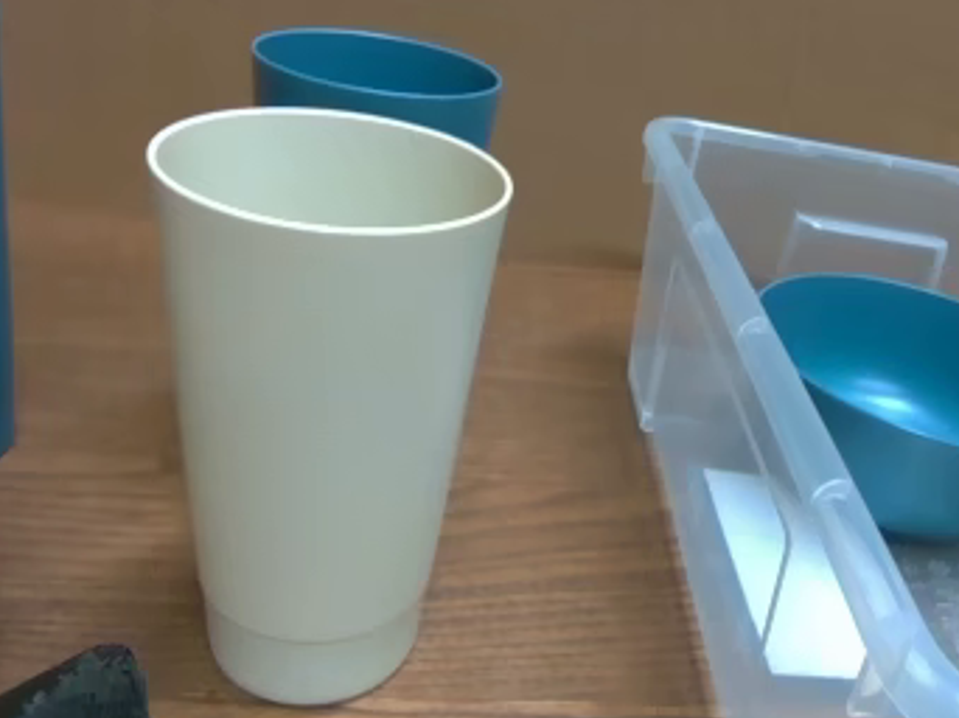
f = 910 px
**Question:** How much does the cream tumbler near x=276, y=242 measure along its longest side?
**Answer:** 17.6 cm.

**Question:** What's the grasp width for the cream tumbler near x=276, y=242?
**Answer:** 7.4 cm.

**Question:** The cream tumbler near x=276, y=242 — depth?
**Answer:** 19.7 cm.

